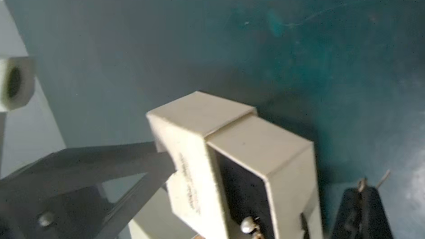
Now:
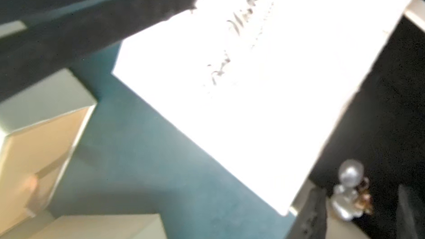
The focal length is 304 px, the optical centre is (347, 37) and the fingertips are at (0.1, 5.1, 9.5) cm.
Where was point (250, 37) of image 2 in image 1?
[188, 175]
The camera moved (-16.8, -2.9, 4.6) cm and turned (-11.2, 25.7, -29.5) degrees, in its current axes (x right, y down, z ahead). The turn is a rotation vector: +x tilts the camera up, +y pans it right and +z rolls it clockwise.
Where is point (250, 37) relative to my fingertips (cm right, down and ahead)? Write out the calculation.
Match in image 1: (188, 175)
Lens distortion: small
With the camera's turn undone = (188, 175) rotated by (11.2, -25.7, 29.5) degrees = (-104, -20)
Parallax in x = -104 - 250 = -354 px
Pixels from centre = -104 - 347 = -451 px
Depth = (focal length * move right - pixels from centre * move ahead) / parallax = (304 * (-16.8) - (-451) * 4.6) / (-354) = (-5107.2 - (-2074.6)) / (-354) = -3032.6 / (-354) = 8.6 cm
Right of the camera = (x - centre x) * depth / focal length = (250 - 347) * 8.6 / 304 = -2.7 cm
Down from the camera = (y - centre y) * depth / focal length = (37 - 37) * 8.6 / 304 = 0.0 cm
From the fingertips = (right, down, depth) - fingertips = (-2.7, 0.0, 8.6) - (0.1, 5.1, 9.5) = (-2.8, -5.1, -0.9) cm
Between the fingers? no
